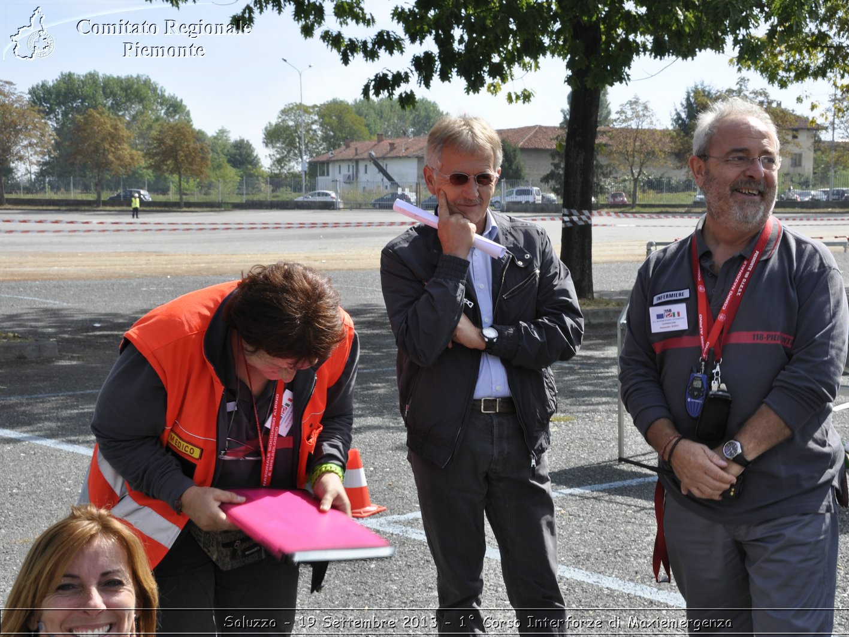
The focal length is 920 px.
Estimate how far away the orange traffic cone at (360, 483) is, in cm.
286.9
